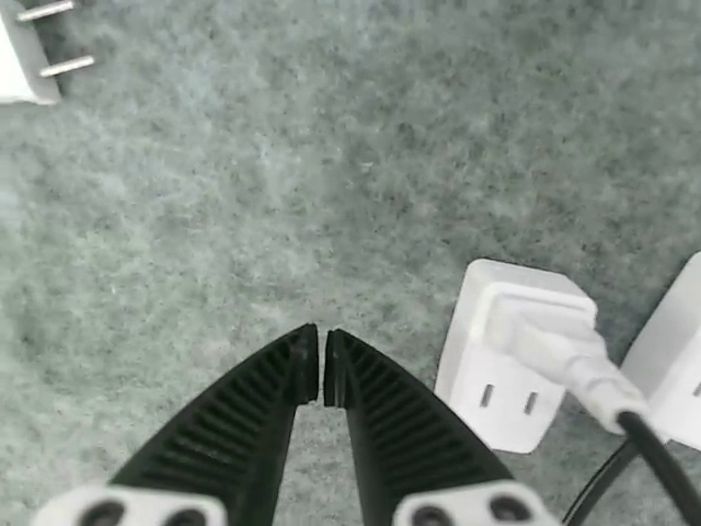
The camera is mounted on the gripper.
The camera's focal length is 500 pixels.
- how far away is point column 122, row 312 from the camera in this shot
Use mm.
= 145
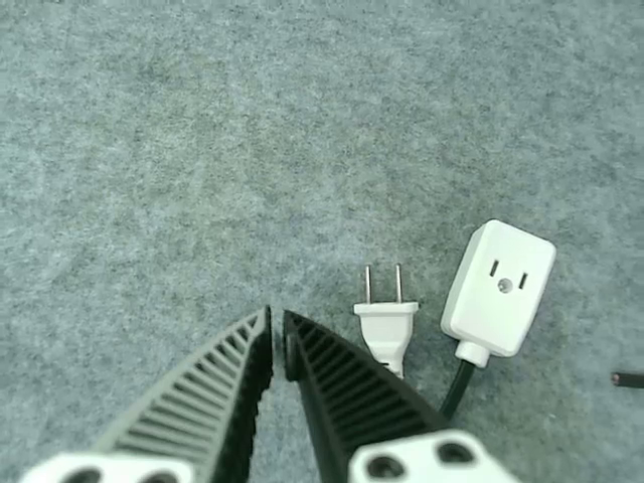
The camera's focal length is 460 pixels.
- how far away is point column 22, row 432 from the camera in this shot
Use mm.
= 155
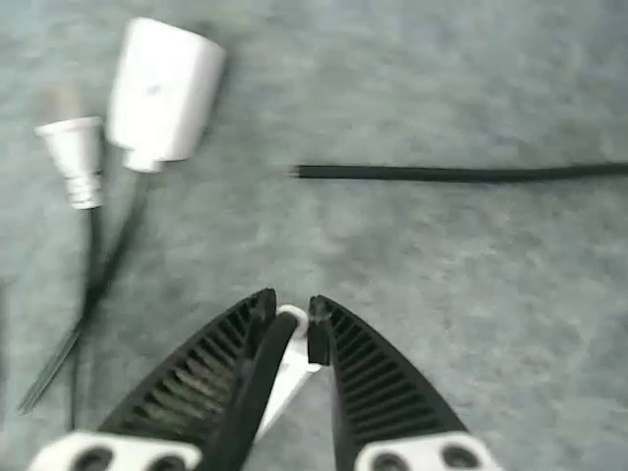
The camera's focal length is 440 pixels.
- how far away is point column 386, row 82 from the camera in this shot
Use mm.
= 198
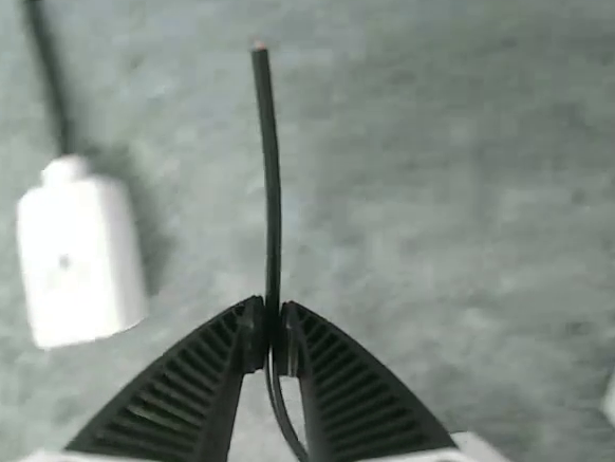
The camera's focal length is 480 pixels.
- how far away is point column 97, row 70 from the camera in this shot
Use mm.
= 167
